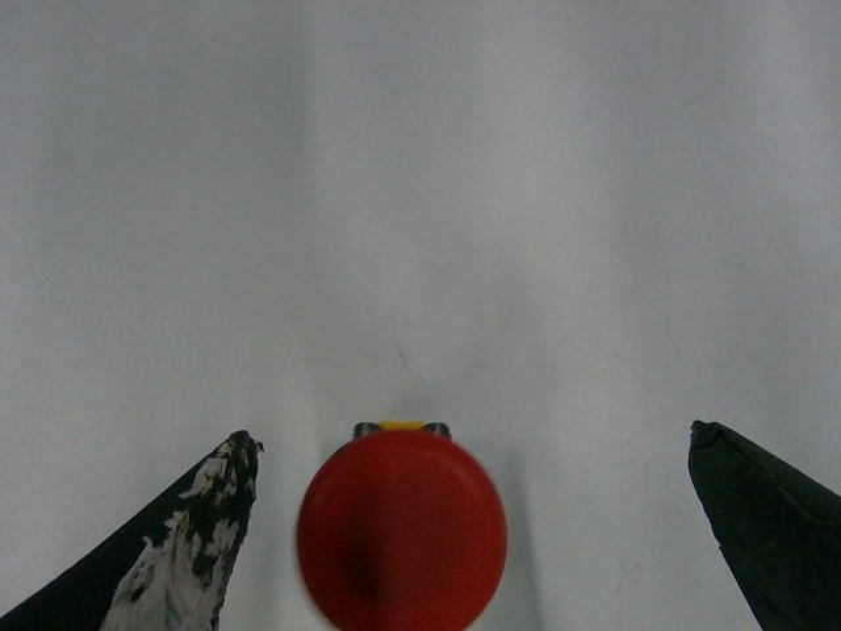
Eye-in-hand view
[request] Am I supposed to move up or down in my camera frame to point at the red cap seen at 401,530?
[reply] Down, in its own frame.
[request] Say the depth of the red cap seen at 401,530. A rough figure will do.
[reply] 99 mm from the camera.
[request] do i go right to grab the red cap seen at 401,530? Yes or no?
[reply] no
